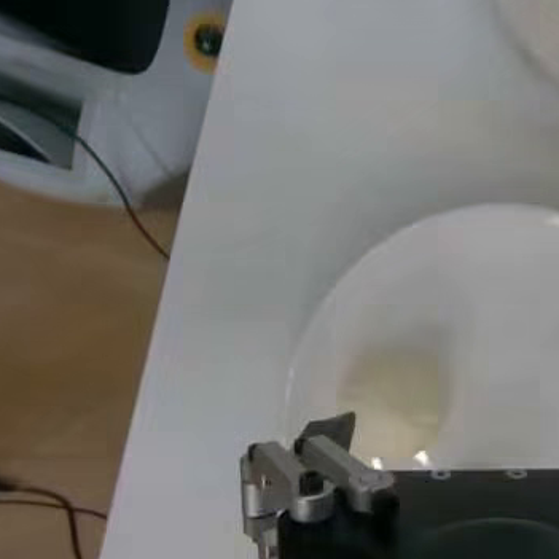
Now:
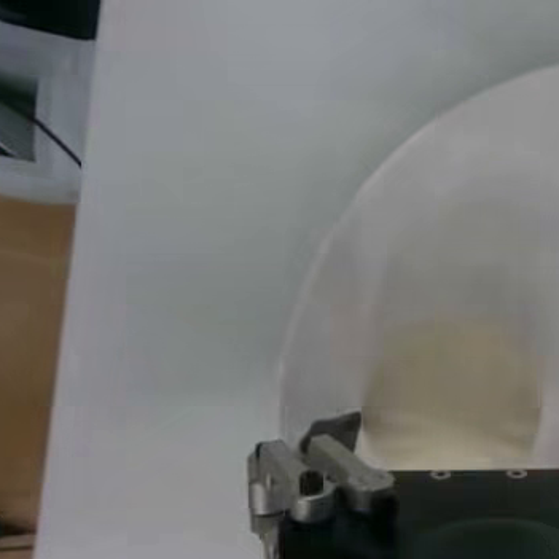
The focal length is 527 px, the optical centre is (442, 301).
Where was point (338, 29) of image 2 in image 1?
[345, 165]
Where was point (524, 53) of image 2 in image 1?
[461, 189]
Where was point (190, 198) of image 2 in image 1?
[242, 262]
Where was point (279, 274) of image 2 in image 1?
[293, 314]
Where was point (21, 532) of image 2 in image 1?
[11, 489]
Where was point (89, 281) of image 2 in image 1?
[173, 308]
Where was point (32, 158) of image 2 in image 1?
[70, 167]
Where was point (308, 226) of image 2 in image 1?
[314, 286]
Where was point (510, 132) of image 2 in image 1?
[444, 244]
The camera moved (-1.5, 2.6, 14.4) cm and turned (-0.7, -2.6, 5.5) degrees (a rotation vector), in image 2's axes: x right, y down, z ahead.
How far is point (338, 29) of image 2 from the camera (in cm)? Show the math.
Same point in image 1: (345, 165)
Lens distortion: small
Corrected for the turn = (345, 165) rotated by (0.7, 2.6, -5.5) degrees = (356, 168)
Shift in y = 168 - 29 = 139 px
Pixels from centre = 168 - 301 = -133 px
Depth = (focal length · move down - pixels from centre · move ahead) / shift = (527 · 2.6 - (-133) · 14.4) / 139 = (1370.2 - (-1915.2)) / 139 = 3285.4 / 139 = 23.6 cm
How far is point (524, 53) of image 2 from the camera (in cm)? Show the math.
Same point in image 1: (461, 189)
Lens distortion: small
Corrected for the turn = (461, 189) rotated by (0.7, 2.6, -5.5) degrees = (474, 180)
Shift in y = 180 - 53 = 127 px
Pixels from centre = 180 - 301 = -121 px
Depth = (focal length · move down - pixels from centre · move ahead) / shift = (527 · 2.6 - (-121) · 14.4) / 127 = (1370.2 - (-1742.4)) / 127 = 3112.6 / 127 = 24.5 cm
